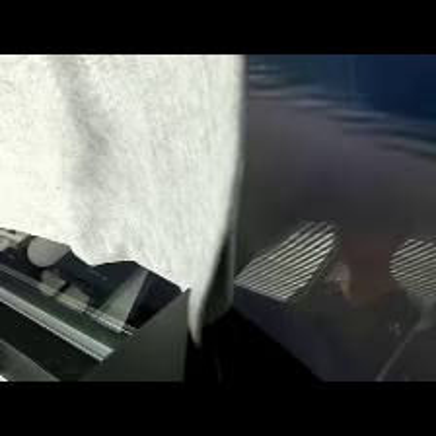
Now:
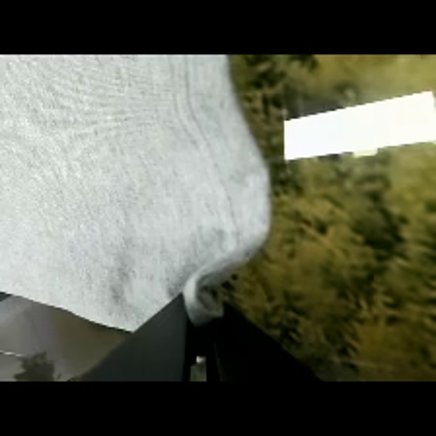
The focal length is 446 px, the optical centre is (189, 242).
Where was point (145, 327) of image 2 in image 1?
on the gripper
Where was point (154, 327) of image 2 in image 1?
on the gripper
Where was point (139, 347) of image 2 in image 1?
on the gripper
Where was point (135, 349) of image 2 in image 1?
on the gripper
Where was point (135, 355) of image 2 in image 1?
on the gripper
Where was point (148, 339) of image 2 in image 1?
on the gripper
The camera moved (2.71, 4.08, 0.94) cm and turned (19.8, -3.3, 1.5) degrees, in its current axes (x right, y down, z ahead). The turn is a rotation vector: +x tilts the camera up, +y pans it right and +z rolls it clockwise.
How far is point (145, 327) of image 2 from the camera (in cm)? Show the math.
In image 1: it moves with the camera, so can't triangulate
Depth: about 15.3 cm
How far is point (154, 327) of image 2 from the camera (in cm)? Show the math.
In image 1: it moves with the camera, so can't triangulate
Depth: about 15.3 cm
